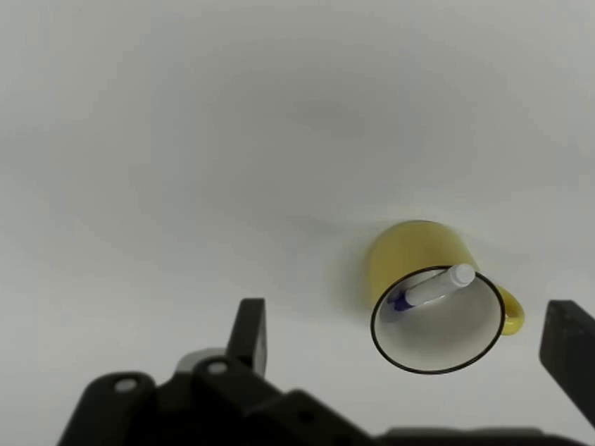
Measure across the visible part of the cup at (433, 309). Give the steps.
Actual span ≈ 12.1 cm
Edge pixels: (373, 243), (478, 359)
Apparent span = √((478 - 373)² + (359 - 243)²) = 156 px
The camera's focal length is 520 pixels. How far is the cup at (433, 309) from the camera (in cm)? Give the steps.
Depth = focal length · actual span / apparent span = 520 · 12.1 / 156 = 40.3 cm
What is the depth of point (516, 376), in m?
0.511
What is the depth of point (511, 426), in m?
0.548
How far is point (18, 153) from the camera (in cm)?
39.1
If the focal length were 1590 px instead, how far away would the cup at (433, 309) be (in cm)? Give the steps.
Depth = focal length · actual span / apparent span = 1590 · 12.1 / 156 = 123.3 cm
